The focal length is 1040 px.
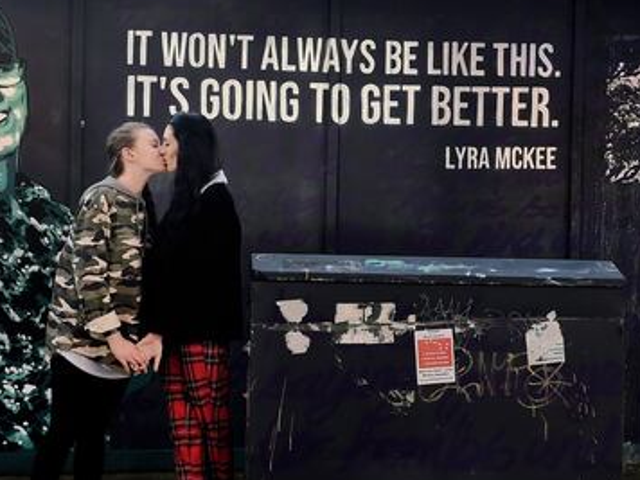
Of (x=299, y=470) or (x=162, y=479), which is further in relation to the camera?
(x=162, y=479)

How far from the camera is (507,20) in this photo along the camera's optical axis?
574cm

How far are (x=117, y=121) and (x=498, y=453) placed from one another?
108 inches

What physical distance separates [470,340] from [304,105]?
2.04 m

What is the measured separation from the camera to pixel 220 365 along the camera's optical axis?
4.36m

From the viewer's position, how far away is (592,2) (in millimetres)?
5751

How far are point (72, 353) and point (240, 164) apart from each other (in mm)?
1813

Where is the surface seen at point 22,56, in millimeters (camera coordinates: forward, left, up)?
(5564, 1577, 975)

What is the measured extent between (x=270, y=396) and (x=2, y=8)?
9.06 feet

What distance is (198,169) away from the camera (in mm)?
4191

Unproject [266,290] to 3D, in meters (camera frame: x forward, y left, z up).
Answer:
(4.08, 0.21, -0.20)

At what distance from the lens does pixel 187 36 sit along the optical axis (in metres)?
5.61

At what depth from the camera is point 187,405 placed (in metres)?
4.33

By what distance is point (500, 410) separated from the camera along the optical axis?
4177mm

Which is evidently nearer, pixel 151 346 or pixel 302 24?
pixel 151 346

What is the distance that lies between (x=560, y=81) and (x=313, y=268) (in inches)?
91.8

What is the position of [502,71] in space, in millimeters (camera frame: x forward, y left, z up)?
(5754, -1020, 944)

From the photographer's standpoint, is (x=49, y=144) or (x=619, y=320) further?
(x=49, y=144)

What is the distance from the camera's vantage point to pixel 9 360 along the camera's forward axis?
5.56 meters

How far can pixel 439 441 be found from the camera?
4168 mm

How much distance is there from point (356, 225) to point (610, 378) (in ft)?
6.43
